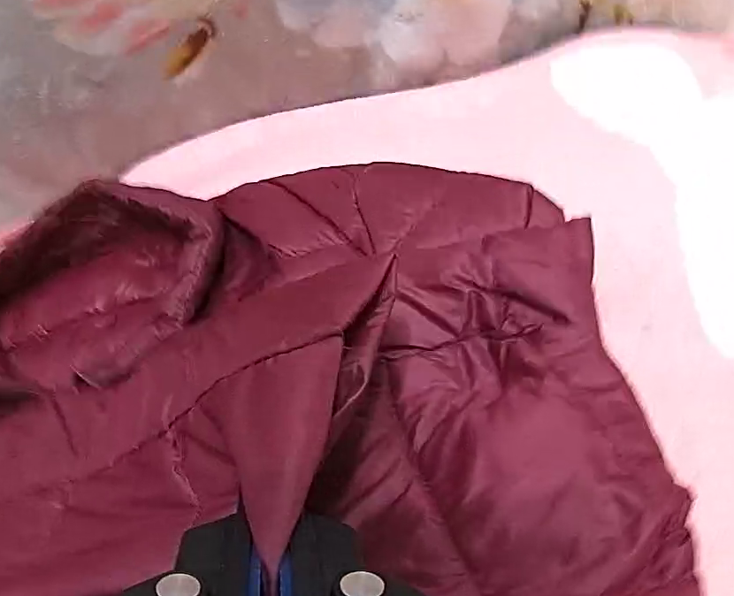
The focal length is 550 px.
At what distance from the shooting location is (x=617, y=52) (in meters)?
0.351

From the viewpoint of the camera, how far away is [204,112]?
1.256ft

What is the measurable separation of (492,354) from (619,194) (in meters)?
0.138

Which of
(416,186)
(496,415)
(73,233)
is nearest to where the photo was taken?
(496,415)

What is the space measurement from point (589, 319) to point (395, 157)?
0.177 meters

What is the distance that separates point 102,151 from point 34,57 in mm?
102

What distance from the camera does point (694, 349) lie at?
19.3 cm

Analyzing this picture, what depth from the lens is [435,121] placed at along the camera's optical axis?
35.4cm

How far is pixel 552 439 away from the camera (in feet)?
0.523

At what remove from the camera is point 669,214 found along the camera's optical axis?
0.247 metres

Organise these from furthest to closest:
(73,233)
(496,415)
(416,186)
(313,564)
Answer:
(73,233)
(416,186)
(496,415)
(313,564)

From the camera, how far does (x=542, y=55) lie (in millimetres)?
378

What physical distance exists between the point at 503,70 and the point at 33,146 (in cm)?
36.7

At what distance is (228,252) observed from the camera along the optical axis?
0.264 m

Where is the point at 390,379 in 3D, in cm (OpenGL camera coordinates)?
(0.9, -2.9, -19.4)

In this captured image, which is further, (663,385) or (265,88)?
(265,88)

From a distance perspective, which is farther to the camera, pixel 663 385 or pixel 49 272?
pixel 49 272

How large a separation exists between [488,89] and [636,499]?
0.312 m

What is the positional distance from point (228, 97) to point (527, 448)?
32.7 cm

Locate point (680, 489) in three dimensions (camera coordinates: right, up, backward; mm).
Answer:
(98, -54, -139)

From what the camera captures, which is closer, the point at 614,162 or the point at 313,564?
the point at 313,564

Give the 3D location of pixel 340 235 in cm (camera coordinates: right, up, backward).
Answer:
(-1.2, 2.9, -25.1)

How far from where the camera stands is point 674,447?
0.168 meters
